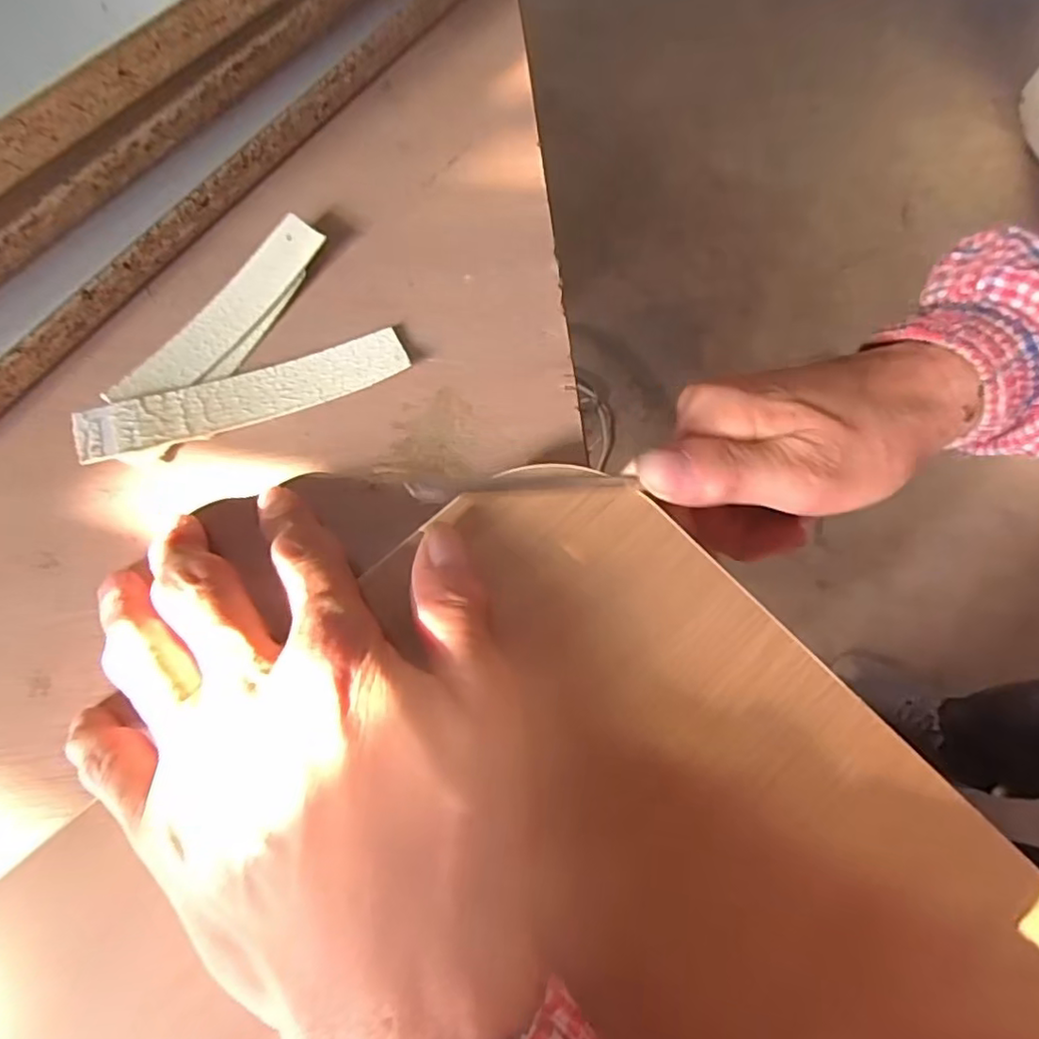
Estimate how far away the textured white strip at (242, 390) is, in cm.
25.1
